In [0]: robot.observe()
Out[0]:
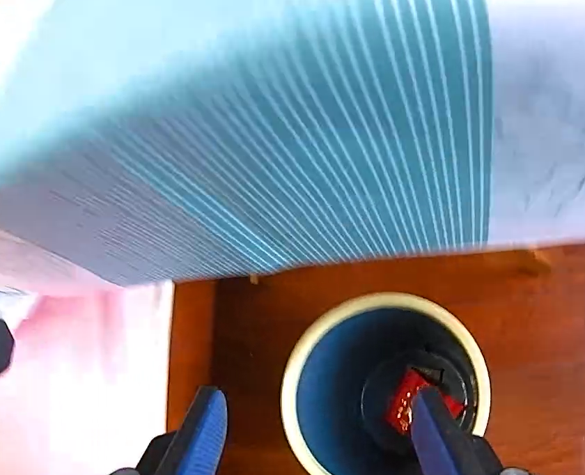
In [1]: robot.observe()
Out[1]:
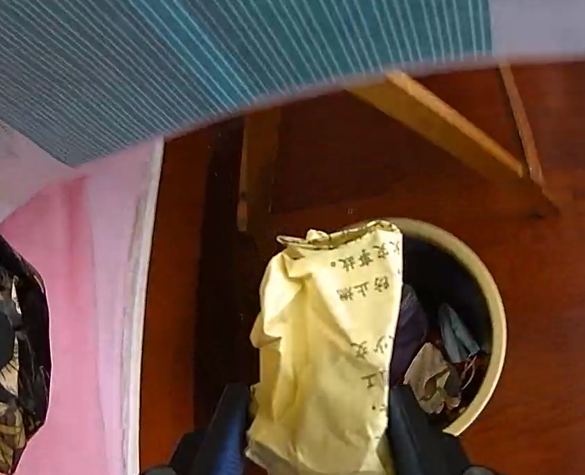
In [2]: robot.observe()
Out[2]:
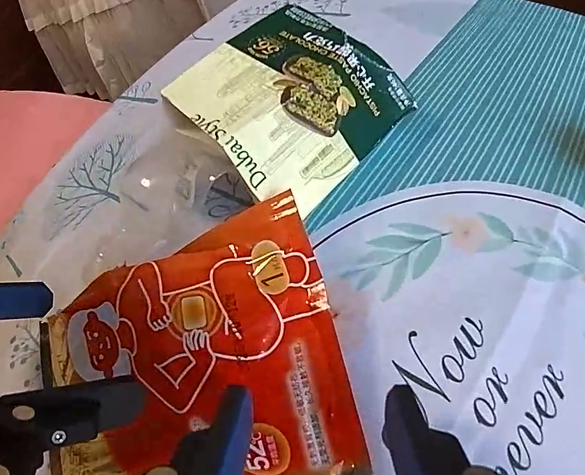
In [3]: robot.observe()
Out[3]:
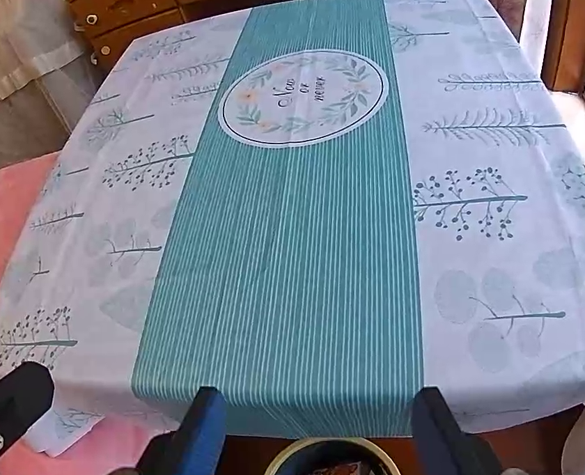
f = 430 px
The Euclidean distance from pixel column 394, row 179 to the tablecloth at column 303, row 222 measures 0.09 m.
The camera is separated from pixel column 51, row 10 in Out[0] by 0.20 m.
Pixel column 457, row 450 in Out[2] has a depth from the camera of 0.08 m.
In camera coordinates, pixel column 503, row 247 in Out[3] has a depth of 0.32 m.
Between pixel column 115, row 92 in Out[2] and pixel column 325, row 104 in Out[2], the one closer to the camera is pixel column 325, row 104 in Out[2].
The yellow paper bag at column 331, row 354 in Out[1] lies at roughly 0.09 m from the camera.
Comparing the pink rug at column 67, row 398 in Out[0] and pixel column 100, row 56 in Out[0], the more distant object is the pink rug at column 67, row 398 in Out[0].
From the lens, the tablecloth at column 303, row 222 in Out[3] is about 0.37 m away.
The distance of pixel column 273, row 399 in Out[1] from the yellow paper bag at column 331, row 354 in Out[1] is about 0.02 m.
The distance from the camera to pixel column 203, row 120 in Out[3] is 0.50 m.
